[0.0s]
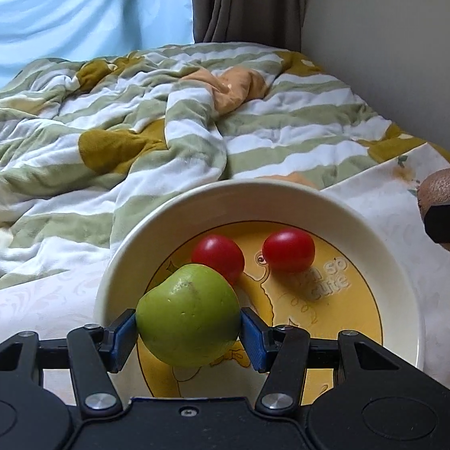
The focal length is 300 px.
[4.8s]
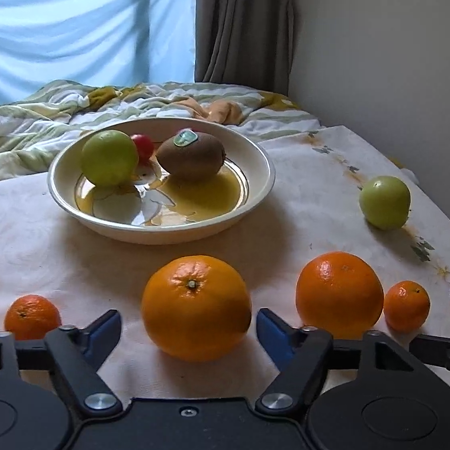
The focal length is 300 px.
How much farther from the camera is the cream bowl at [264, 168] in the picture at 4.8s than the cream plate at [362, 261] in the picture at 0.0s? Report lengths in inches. 2.6 in
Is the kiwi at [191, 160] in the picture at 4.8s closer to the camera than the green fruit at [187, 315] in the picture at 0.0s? No
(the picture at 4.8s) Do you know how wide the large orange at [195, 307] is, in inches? 2.2 in
